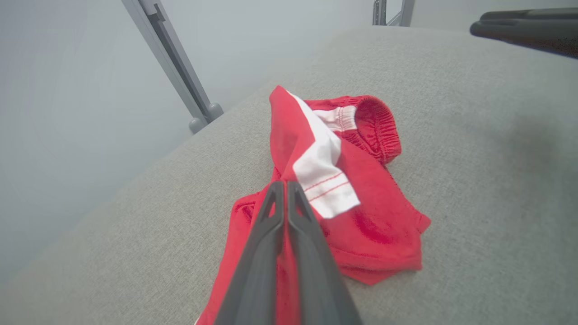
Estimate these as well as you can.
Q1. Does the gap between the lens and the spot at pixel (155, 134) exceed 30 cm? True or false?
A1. True.

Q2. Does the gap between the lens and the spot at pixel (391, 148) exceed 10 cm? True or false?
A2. True.

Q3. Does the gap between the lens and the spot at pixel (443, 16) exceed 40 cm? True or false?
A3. True.

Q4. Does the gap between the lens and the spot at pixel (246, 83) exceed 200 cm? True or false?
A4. False.

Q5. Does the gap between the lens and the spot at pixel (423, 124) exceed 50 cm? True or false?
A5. False.

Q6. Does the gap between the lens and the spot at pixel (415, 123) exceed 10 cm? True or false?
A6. True.

